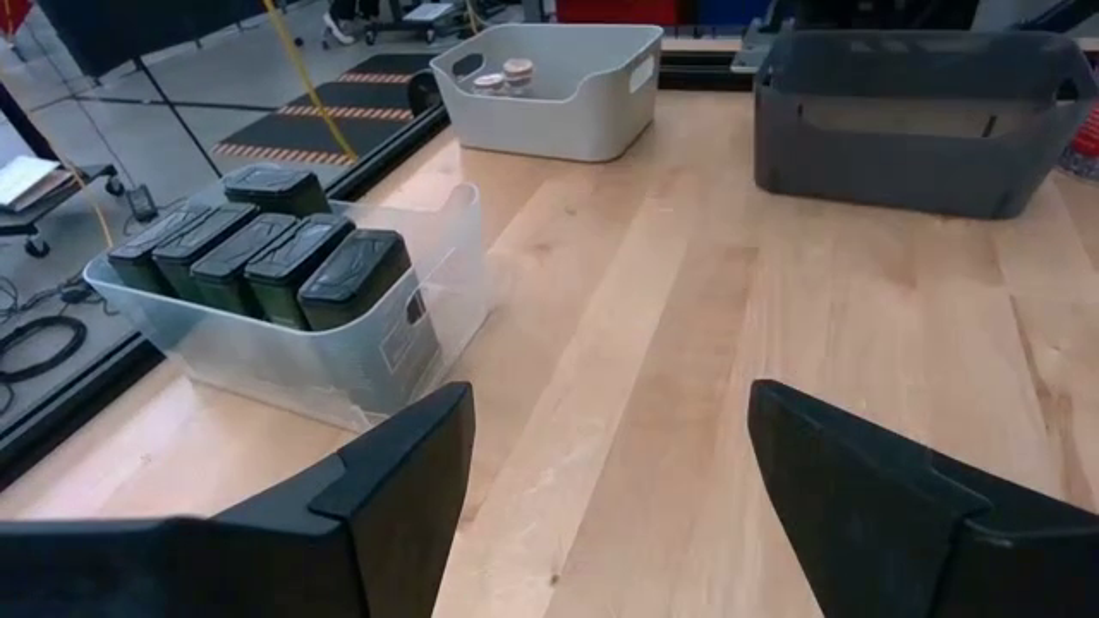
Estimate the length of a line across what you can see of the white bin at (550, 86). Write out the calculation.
True size ~ 20.2 cm
Edges: (438, 90), (654, 94)
Apparent size = sqrt((654 - 438)**2 + (94 - 90)**2) = 216 px
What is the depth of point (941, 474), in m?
0.066
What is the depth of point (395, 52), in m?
3.857
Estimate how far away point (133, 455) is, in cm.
30.4
